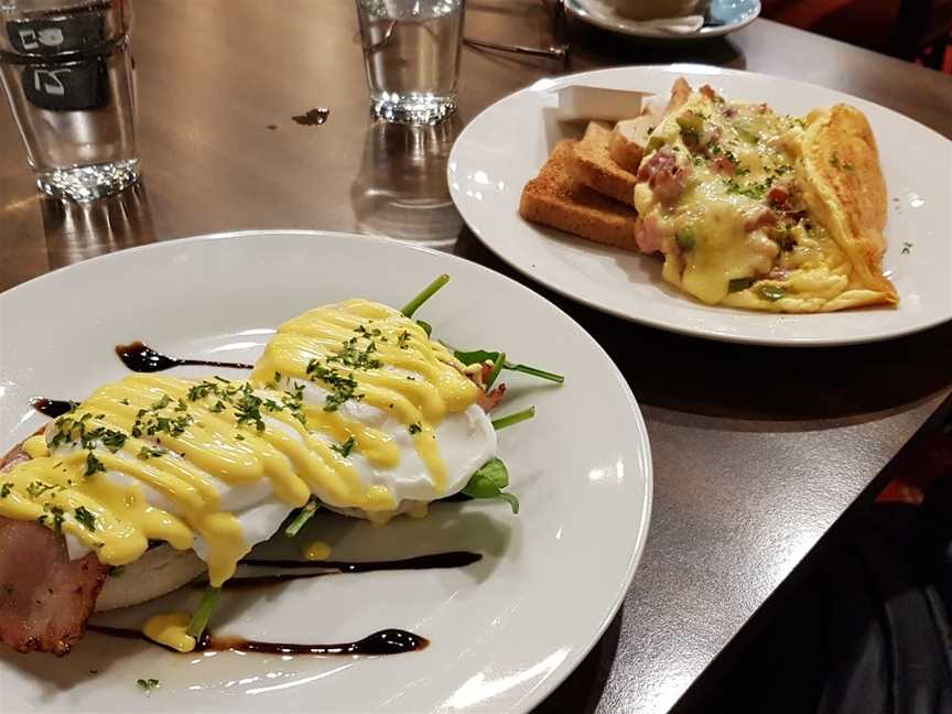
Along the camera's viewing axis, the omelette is 70.3 cm out.
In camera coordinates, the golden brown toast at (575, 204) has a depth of 72.7 cm.
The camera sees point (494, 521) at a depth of 55.5 cm.
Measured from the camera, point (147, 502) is 50.9 cm away.
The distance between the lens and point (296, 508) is 53.3 cm.
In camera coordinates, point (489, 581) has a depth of 53.3 cm.
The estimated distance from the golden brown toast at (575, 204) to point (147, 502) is 31.5 cm.
